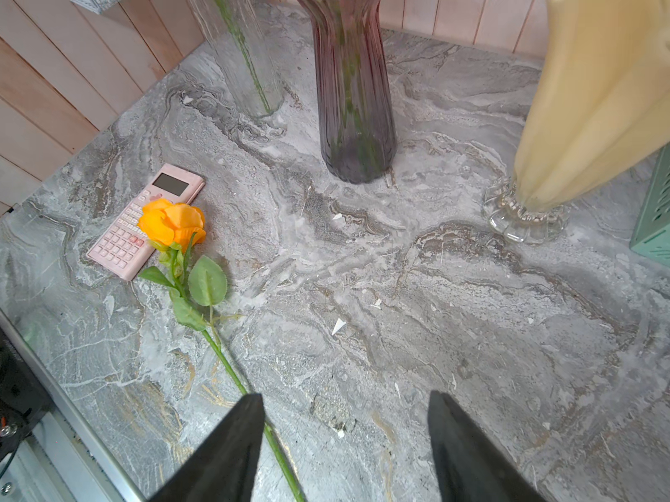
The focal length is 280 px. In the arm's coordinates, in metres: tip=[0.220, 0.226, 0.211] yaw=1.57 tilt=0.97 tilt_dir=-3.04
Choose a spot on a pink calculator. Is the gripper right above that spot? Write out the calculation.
Pink calculator: at (122, 249)
Spot straight below the gripper: (379, 410)
Gap right in the image ≈ -0.334 m
Gap up in the image ≈ 0.175 m
Image right, in the arm's axes = (cos(yaw), sin(yaw)) = (cos(1.57), sin(1.57)) = (0.001, 1.000)
Image up, in the arm's axes = (-sin(yaw), cos(yaw)) = (-1.000, 0.001)
Move = gap right × image right + gap up × image up = -0.334 × (0.001, 1.000) + 0.175 × (-1.000, 0.001) = (-0.175, -0.334) m
New position = tip + move = (0.220, 0.226) + (-0.175, -0.334) = (0.045, -0.108) m
Length of the move = √((-0.175)² + (-0.334)²) = 0.377 m
Lined up (within 0.02 m)? 0.377 ≥ 0.02, so no
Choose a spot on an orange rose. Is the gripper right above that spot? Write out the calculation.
Orange rose: at (169, 222)
Spot straight below the gripper: (379, 410)
Gap right in the image ≈ -0.239 m
Gap up in the image ≈ 0.184 m
Image right, in the arm's axes = (cos(yaw), sin(yaw)) = (cos(1.57), sin(1.57)) = (0.001, 1.000)
Image up, in the arm's axes = (-sin(yaw), cos(yaw)) = (-1.000, 0.001)
Move = gap right × image right + gap up × image up = -0.239 × (0.001, 1.000) + 0.184 × (-1.000, 0.001) = (-0.184, -0.239) m
New position = tip + move = (0.220, 0.226) + (-0.184, -0.239) = (0.036, -0.013) m
Length of the move = √((-0.184)² + (-0.239)²) = 0.302 m
Lined up (within 0.02 m)? 0.302 ≥ 0.02, so no
